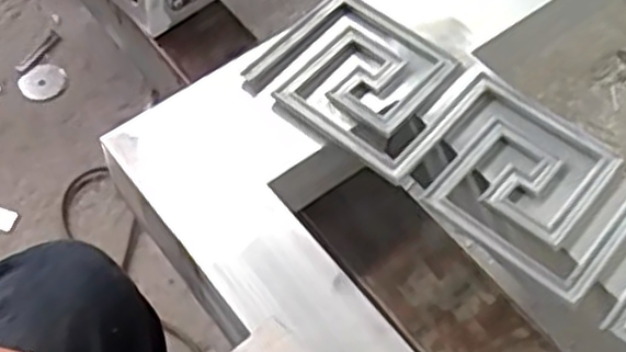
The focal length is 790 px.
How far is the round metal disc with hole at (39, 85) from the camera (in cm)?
123.9
